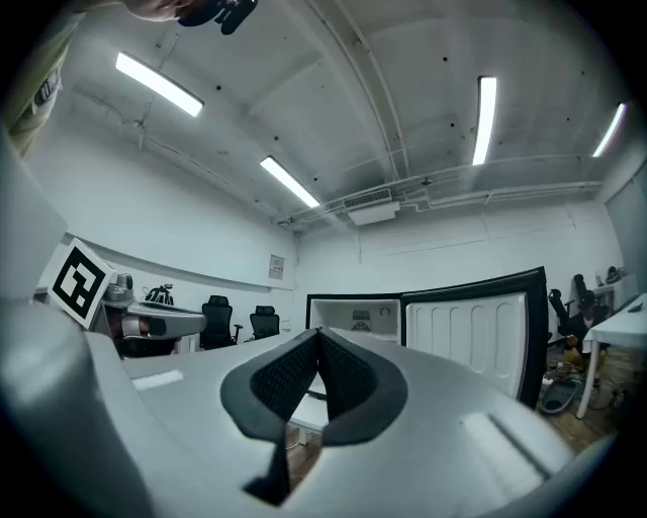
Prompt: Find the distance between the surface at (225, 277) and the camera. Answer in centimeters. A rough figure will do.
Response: 252 centimeters

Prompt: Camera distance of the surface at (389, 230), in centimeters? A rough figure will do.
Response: 296 centimeters

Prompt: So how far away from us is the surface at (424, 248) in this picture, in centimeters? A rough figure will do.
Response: 252 centimeters

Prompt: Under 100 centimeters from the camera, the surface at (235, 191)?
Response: no

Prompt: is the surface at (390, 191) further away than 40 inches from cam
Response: yes

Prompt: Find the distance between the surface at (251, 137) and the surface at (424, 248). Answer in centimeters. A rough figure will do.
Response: 341 centimeters

